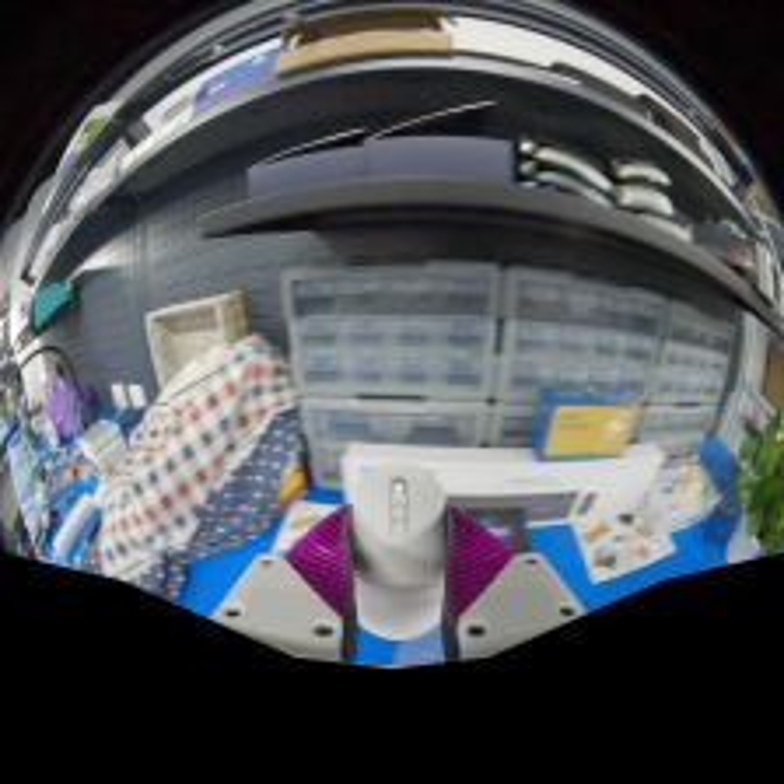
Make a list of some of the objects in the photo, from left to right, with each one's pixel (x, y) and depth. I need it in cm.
checkered cloth: [197, 435]; 37.0 cm
checkered cloth: [246, 502]; 40.2 cm
sticker sheet: [302, 516]; 47.6 cm
clear plastic drawer cabinet: [330, 425]; 46.7 cm
gray storage box: [348, 162]; 24.6 cm
clear plastic drawer cabinet: [355, 330]; 40.3 cm
gray storage box: [390, 155]; 22.9 cm
clear plastic drawer cabinet: [558, 327]; 35.6 cm
blue and yellow box: [565, 421]; 34.4 cm
long white box: [589, 488]; 38.7 cm

